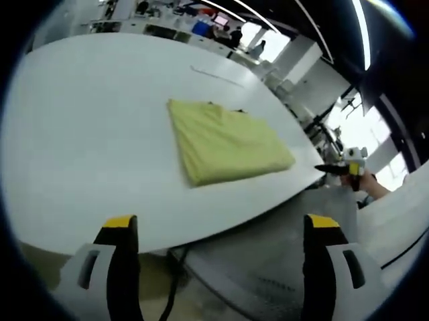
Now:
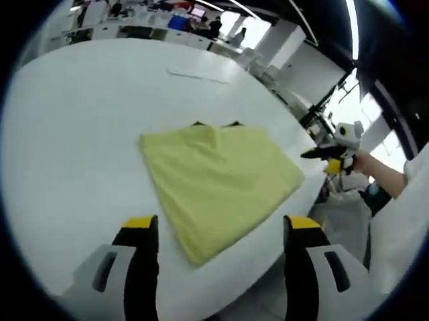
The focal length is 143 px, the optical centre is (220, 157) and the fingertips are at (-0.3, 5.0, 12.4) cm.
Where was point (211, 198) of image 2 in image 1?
[215, 145]
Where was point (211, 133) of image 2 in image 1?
[219, 110]
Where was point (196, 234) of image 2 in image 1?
[201, 162]
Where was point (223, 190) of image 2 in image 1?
[224, 143]
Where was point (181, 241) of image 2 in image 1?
[187, 164]
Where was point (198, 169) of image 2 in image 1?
[207, 127]
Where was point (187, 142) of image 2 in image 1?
[202, 111]
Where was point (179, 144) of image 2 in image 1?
[196, 110]
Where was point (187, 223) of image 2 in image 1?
[195, 154]
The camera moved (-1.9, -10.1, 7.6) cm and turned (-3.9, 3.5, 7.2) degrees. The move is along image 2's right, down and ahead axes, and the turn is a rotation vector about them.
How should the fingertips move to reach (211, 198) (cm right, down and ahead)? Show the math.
In image 1: (215, 145)
Lens distortion: small
Corrected for the turn = (215, 145) rotated by (3.9, -3.5, -7.2) degrees = (204, 136)
Parallax in y = 136 - 198 = -62 px
Pixels from centre = 136 - 157 = -21 px
Depth = (focal length * move down - pixels from centre * move ahead) / parallax = (143 * (-10.1) - (-21) * 7.6) / (-62) = (-1444.3 - (-159.6)) / (-62) = -1284.7 / (-62) = 20.7 cm
Right of the camera: about -1.3 cm
Down from the camera: about 6.2 cm
From the fingertips = (right, down, depth) - fingertips = (-1.3, 6.2, 20.7) - (-0.3, 5.0, 12.4) = (-1.0, 1.2, 8.3) cm
Would the fingertips close on that exact spot? no
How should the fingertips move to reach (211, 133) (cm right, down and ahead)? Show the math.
In image 1: (219, 110)
Lens distortion: too large to triangulate
Depth: about 29.1 cm
Right of the camera: about -1.8 cm
Down from the camera: about -5.1 cm
From the fingertips = (right, down, depth) - fingertips = (-1.8, -5.1, 29.1) - (-0.3, 5.0, 12.4) = (-1.5, -10.1, 16.7) cm
Would the fingertips close on that exact spot? no
